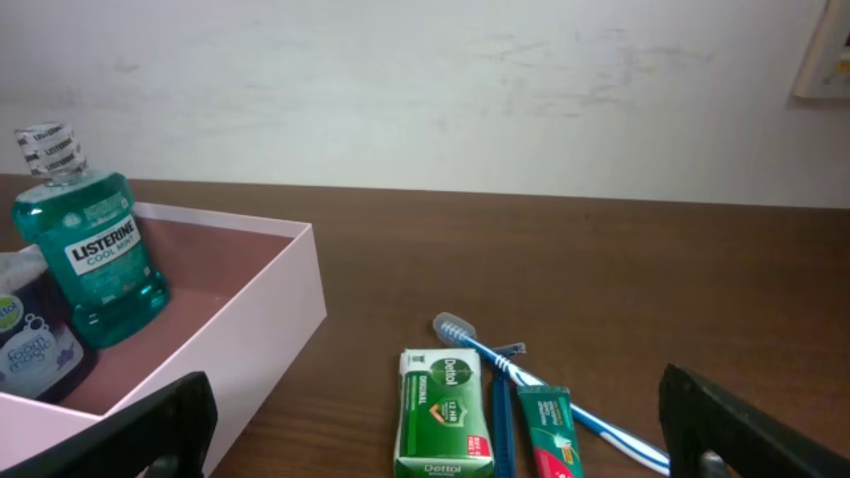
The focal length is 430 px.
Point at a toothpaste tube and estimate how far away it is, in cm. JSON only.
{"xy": [545, 398], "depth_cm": 28.0}
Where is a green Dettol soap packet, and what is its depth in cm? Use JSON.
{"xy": [444, 449], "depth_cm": 23.7}
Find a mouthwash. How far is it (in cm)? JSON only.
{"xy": [72, 213], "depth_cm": 30.3}
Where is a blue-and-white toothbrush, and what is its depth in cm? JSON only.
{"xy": [456, 332], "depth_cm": 33.1}
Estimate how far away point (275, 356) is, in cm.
30.4
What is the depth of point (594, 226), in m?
0.53
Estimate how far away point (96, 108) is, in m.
0.65
